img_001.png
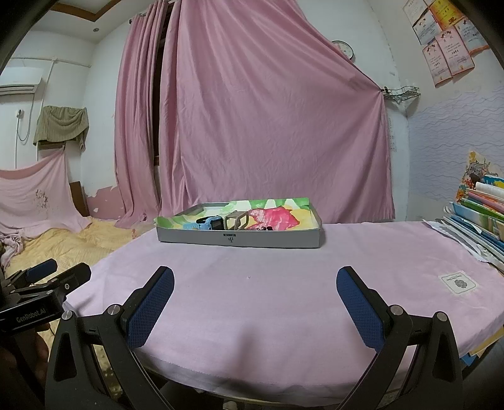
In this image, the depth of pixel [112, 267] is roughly 10.9 in.
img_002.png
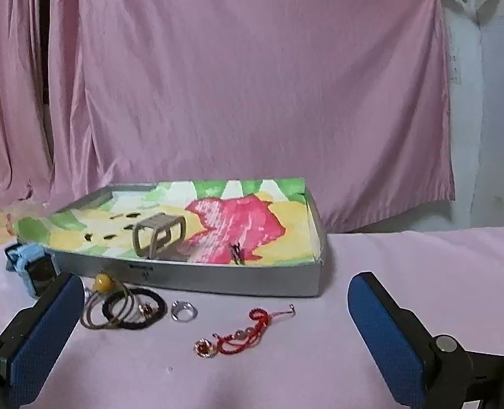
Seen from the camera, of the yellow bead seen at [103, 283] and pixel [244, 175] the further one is pixel [244, 175].
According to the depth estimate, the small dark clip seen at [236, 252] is 13.3 in from the camera.
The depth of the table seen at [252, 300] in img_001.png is 8.4 in.
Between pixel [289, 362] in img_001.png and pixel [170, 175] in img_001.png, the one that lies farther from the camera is pixel [170, 175] in img_001.png.
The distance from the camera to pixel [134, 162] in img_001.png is 57.6 in.
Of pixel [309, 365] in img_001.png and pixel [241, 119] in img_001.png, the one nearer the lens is pixel [309, 365] in img_001.png.
